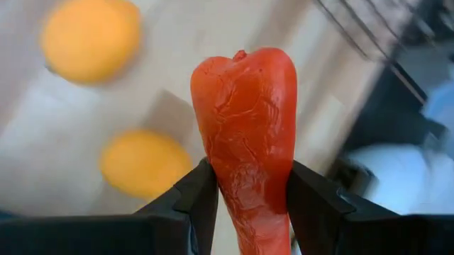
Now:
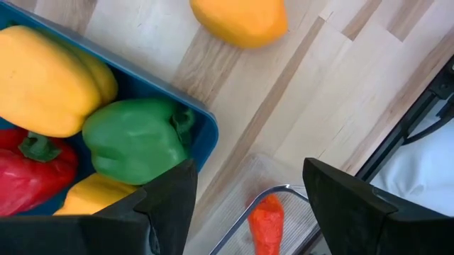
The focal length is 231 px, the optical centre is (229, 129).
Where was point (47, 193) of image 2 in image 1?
out of view
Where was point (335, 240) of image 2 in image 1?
on the gripper
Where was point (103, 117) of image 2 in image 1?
out of view
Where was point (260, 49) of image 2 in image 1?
hidden
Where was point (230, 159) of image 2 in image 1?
out of view
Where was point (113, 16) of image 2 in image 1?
[5, 173]
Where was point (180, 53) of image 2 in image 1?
[90, 201]
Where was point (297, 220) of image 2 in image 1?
out of view
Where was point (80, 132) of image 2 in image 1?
out of view
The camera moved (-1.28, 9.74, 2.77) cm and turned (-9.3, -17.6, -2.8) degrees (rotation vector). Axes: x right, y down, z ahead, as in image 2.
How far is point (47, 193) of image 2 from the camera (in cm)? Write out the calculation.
Same point in image 1: out of view, so can't triangulate
Depth by eye ~ 19.8 cm
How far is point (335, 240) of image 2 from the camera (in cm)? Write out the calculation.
Same point in image 1: it moves with the camera, so can't triangulate
Depth by eye ~ 8.0 cm
